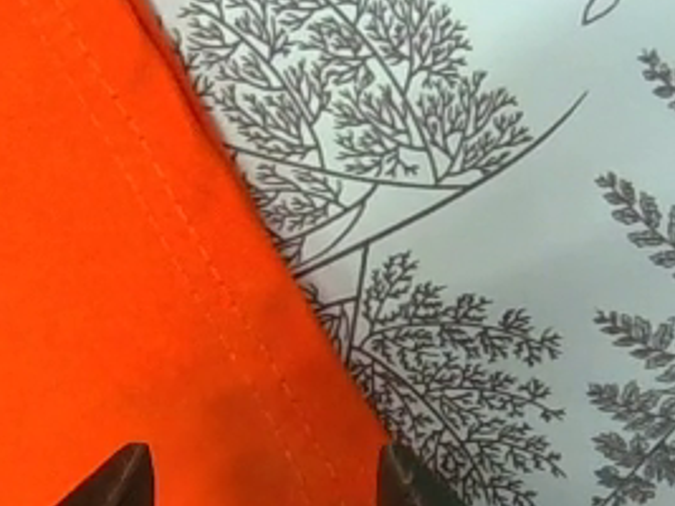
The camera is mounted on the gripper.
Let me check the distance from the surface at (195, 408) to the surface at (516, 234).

As the crow flies, the surface at (195, 408) to the surface at (516, 234) is 63 mm.

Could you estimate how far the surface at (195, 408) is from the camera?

The camera is separated from the surface at (195, 408) by 173 mm.

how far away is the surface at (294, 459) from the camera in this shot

In camera coordinates, the surface at (294, 459) has a depth of 172 mm.

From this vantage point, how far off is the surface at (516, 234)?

The surface at (516, 234) sits 155 mm from the camera.

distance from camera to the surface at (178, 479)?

Relative to the camera, the surface at (178, 479) sits at a depth of 177 mm.

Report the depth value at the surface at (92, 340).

From the viewpoint of this photo, the surface at (92, 340) is 175 mm away.

